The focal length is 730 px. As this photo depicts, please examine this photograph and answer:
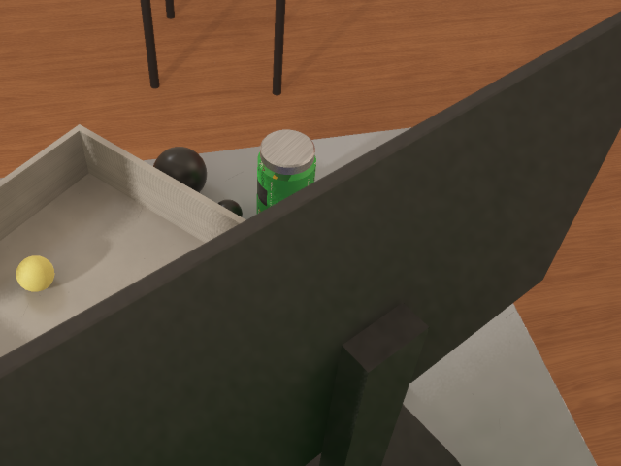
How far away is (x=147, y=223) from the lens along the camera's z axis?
88.6 centimetres

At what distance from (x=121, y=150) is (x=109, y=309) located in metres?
0.608

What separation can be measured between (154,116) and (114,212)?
1357 mm

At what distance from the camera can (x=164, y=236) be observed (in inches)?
34.45

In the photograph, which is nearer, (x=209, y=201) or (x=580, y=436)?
(x=580, y=436)

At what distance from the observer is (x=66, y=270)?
0.833 m

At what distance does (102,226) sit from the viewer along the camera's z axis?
87.8cm

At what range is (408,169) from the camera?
1.236ft

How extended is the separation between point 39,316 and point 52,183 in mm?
179

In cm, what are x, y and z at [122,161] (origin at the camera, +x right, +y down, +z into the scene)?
(-22.2, -8.4, 86.6)

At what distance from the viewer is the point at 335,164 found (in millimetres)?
979

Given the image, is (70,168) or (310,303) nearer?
(310,303)

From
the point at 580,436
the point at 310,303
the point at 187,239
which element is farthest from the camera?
the point at 187,239

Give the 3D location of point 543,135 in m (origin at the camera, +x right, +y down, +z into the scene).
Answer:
(0.151, -0.063, 0.477)

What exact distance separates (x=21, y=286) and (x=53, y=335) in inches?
22.25

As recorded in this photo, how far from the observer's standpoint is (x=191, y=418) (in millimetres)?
393

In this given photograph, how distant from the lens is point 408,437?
722 mm
